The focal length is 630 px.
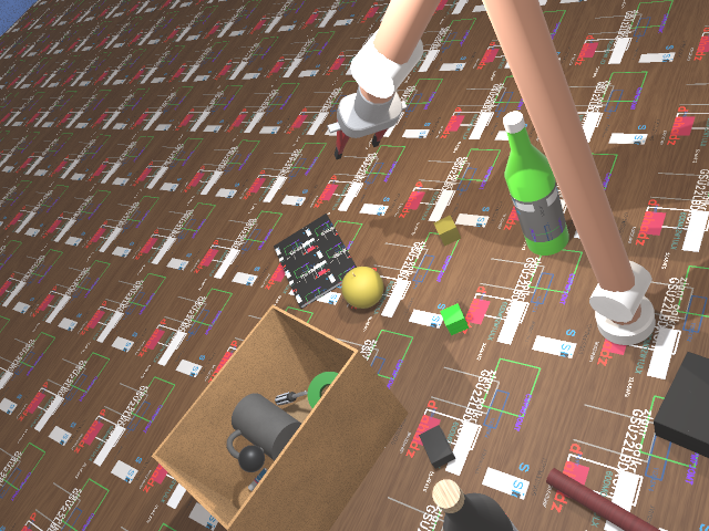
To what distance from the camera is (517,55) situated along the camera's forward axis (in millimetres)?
658

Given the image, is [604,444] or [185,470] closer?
[604,444]

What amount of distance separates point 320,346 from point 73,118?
5.966 feet

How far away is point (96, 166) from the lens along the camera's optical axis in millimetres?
2077

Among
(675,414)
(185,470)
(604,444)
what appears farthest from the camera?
(185,470)

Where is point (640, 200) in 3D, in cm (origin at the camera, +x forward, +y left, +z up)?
(114.4, -51.6, 11.7)

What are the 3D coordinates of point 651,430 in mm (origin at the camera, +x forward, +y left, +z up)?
(905, -424, -236)

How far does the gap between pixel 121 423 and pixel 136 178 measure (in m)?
0.864

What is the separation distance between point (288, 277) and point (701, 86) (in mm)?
916

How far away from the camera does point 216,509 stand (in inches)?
35.15

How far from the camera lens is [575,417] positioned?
0.959 m

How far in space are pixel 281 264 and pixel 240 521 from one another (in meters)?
0.665

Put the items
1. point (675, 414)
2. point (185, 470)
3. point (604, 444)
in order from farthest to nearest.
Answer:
point (185, 470) > point (604, 444) > point (675, 414)

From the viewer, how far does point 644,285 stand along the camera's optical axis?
36.55 inches

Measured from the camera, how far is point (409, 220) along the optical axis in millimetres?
1347

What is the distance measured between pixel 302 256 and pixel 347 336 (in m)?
0.257

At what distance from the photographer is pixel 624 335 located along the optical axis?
97.2 centimetres

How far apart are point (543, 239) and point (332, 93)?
87.3 centimetres

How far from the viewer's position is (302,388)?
1.160 m

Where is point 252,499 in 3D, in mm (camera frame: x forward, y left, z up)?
(846, 139, -316)

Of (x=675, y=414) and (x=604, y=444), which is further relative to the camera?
(x=604, y=444)

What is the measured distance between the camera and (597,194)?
792 mm
